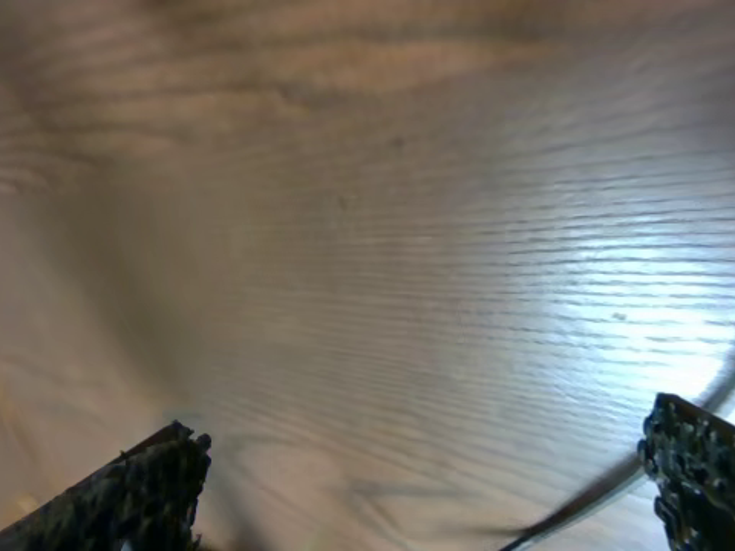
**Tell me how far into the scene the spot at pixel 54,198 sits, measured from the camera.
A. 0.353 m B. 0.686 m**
A.

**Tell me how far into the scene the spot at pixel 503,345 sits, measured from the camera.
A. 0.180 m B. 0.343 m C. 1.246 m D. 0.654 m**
A.

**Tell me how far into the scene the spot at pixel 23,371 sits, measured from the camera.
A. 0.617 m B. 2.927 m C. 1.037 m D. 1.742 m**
A.

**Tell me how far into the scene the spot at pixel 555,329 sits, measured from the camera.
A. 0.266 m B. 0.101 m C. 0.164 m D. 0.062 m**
C.

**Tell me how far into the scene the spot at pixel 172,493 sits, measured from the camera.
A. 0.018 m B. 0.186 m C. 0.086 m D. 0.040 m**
C.

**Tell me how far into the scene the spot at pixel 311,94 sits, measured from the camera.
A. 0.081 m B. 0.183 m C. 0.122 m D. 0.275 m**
B.

